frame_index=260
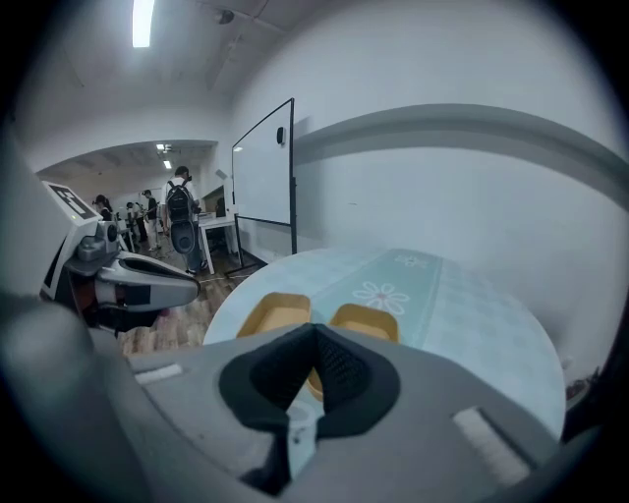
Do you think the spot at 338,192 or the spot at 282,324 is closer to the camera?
the spot at 282,324
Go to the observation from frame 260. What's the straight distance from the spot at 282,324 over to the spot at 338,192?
0.982 m
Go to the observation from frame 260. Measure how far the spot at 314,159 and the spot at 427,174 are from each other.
0.842 m
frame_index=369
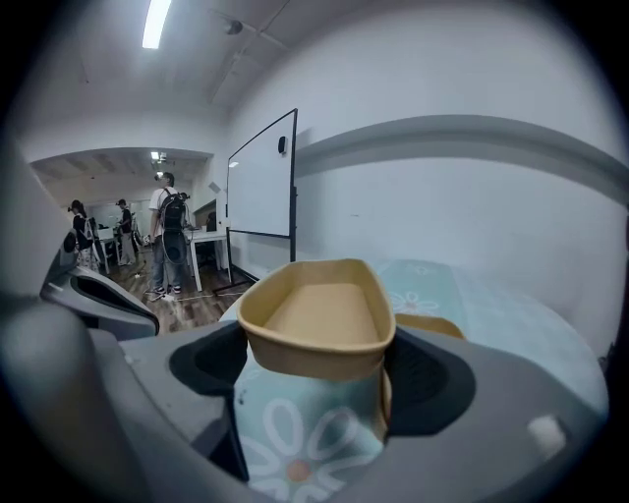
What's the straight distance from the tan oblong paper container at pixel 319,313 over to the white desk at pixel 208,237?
2.259 m
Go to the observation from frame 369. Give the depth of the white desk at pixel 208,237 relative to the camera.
1.816 m
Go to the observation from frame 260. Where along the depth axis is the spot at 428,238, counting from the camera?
0.703 m
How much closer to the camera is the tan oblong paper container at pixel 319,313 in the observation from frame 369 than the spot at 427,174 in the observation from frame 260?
0.497 m
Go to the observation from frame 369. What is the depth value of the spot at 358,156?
0.876 m
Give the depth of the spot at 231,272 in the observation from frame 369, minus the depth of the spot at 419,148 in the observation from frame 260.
1.290 m
